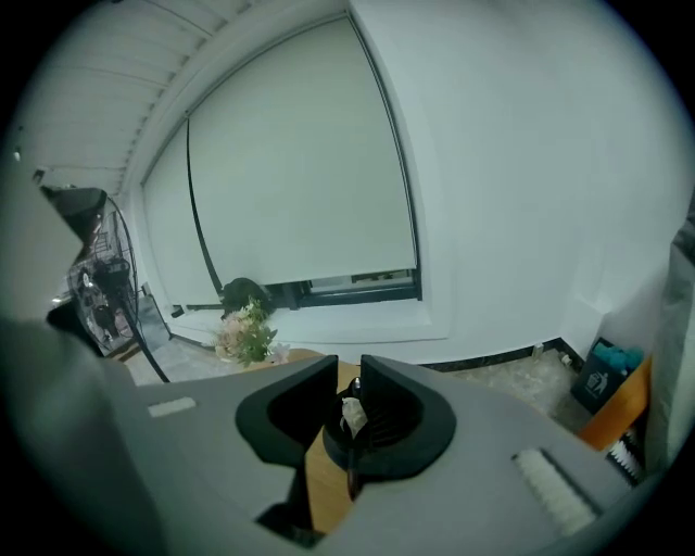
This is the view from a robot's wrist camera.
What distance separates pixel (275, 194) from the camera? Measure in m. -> about 0.900 m
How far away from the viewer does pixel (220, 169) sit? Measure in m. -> about 0.922 m
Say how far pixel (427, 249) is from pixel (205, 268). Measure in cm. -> about 180.7 cm
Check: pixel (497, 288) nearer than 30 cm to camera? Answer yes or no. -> no
